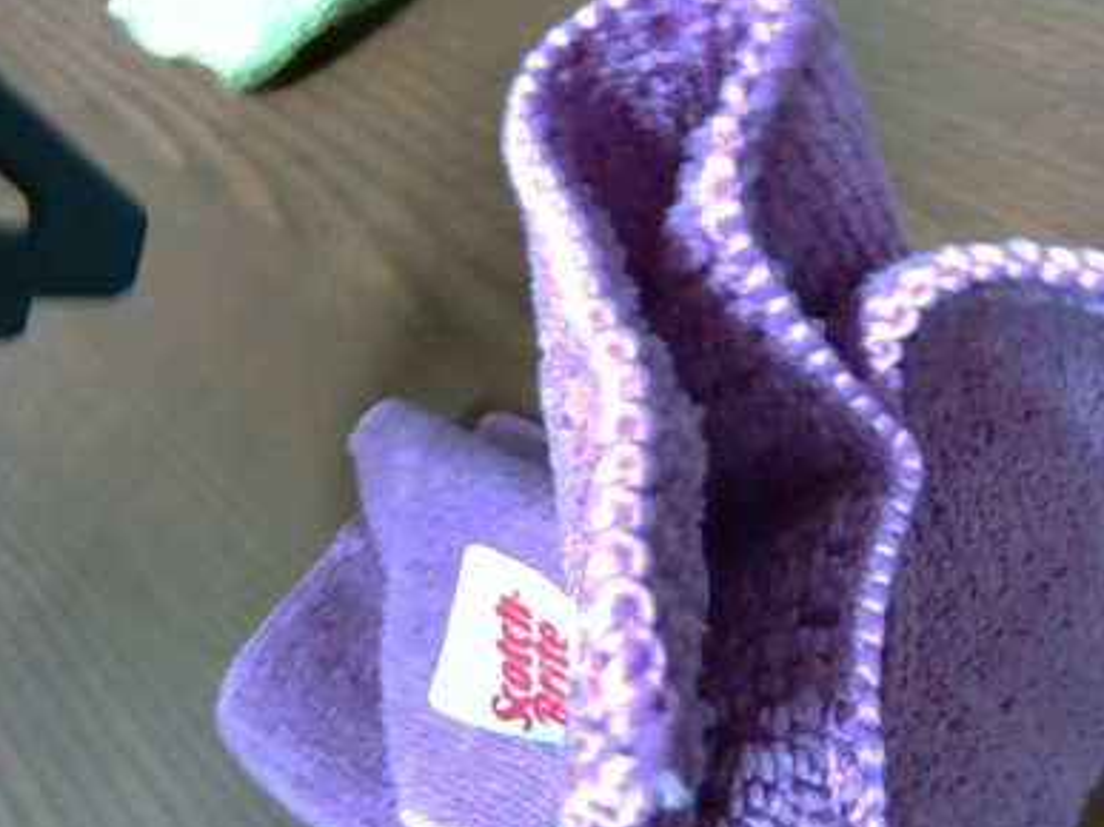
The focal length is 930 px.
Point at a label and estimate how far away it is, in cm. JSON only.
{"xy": [514, 620], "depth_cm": 16.7}
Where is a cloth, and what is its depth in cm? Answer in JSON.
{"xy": [235, 24], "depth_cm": 32.0}
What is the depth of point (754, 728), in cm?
7.9
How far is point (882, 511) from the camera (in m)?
0.083
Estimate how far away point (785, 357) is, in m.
0.084
